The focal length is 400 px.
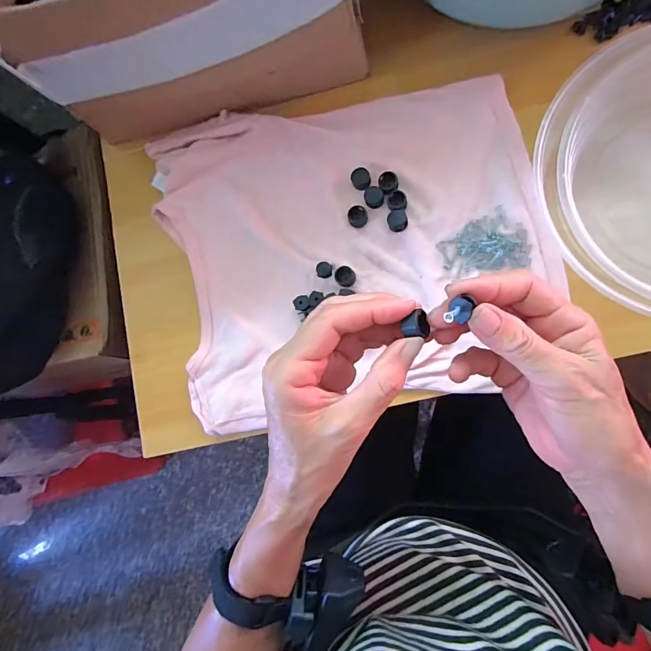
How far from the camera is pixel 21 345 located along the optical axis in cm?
48.1

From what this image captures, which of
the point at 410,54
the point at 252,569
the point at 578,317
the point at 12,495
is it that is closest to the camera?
the point at 578,317

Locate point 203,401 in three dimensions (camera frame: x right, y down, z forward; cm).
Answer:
(-10.5, 6.7, 36.1)

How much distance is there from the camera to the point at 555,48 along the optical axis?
337 mm

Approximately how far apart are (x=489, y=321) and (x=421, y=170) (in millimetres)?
199

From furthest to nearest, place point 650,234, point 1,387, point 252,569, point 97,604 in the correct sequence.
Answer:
1. point 97,604
2. point 1,387
3. point 650,234
4. point 252,569

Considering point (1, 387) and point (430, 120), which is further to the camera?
point (1, 387)

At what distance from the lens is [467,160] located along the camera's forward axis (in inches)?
13.24

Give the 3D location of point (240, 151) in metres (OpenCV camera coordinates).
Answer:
(-0.076, -0.162, 0.385)

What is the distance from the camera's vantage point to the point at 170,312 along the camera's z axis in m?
0.43

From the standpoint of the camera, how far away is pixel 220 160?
0.39 meters

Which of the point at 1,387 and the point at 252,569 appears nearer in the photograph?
the point at 252,569

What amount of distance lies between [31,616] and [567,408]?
1.25 m

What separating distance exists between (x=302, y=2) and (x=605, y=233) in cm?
29.2

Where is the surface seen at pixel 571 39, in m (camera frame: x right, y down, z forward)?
(0.216, -0.250, 0.332)

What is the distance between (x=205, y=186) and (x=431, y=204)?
21.0 centimetres

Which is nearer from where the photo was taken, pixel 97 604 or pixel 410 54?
pixel 410 54

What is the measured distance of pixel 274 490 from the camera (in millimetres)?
230

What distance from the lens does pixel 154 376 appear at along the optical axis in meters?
0.40

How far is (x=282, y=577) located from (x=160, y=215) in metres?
0.33

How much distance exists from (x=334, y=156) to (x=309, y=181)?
0.104 ft

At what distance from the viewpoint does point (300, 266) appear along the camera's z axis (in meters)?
0.36

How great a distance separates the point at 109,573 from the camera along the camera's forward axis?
0.93 m
